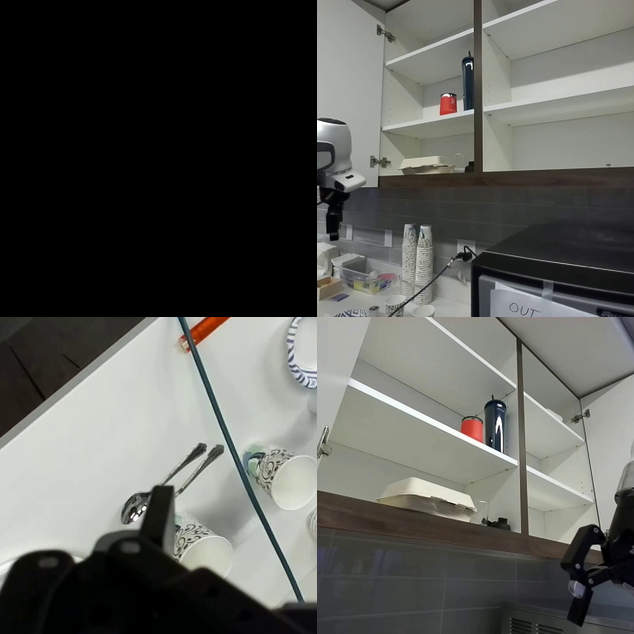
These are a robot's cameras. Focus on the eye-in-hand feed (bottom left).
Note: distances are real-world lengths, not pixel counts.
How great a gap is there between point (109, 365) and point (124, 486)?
0.176m

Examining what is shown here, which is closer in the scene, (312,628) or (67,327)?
(312,628)

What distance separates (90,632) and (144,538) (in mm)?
26

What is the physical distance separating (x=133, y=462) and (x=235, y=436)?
169 mm

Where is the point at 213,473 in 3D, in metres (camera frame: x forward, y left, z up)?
(0.720, -0.088, 0.004)

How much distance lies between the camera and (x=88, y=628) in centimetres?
11.8

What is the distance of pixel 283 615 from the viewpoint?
8.6 centimetres

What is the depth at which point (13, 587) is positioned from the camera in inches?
4.10

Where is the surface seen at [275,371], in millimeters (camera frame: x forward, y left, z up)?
(688, -182, 161)

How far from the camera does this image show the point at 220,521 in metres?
0.764

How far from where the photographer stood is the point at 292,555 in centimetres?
86.4

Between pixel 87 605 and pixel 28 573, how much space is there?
1.7 centimetres

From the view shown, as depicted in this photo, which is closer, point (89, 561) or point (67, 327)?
point (89, 561)

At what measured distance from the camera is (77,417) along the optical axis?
1.995 feet

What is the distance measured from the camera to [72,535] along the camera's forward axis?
67.2 cm

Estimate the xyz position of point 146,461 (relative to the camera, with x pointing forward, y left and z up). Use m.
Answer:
(0.669, 0.016, 0.020)

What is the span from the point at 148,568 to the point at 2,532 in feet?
1.849

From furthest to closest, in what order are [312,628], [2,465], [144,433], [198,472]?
[198,472]
[144,433]
[2,465]
[312,628]

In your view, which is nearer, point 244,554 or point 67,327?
point 244,554

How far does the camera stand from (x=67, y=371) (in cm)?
70.6

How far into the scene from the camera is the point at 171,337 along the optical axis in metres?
0.610

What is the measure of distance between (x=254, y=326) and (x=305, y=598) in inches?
21.12

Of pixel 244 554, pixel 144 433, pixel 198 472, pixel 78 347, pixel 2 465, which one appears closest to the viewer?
pixel 2 465
